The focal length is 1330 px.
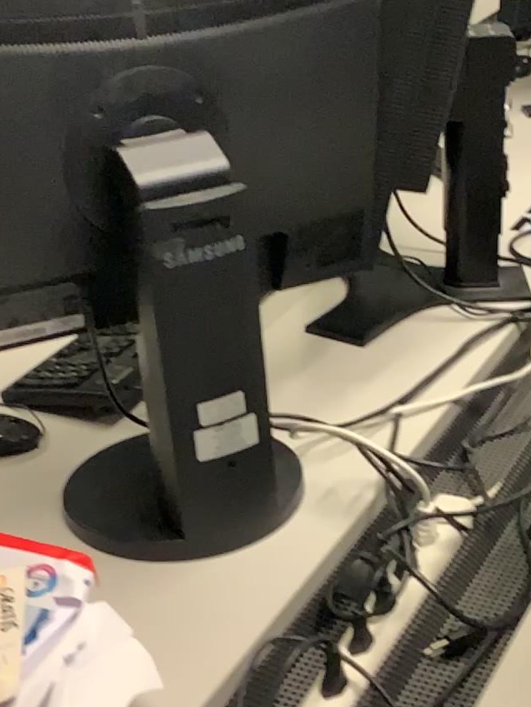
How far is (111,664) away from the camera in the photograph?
105cm

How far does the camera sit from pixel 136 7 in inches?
46.5

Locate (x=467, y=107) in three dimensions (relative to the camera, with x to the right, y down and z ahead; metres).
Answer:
(0.23, -0.29, 1.53)

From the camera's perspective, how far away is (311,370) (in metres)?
1.60

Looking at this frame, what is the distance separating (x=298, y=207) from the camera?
135cm

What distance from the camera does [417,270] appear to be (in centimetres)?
186

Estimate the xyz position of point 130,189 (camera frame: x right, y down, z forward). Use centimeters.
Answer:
(-12, -14, 116)

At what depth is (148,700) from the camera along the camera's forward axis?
108 centimetres

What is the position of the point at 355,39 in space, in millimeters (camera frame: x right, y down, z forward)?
(89, -312, 1305)

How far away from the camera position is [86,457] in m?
1.45

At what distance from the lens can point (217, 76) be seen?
4.04ft

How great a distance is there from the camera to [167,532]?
1.27 meters
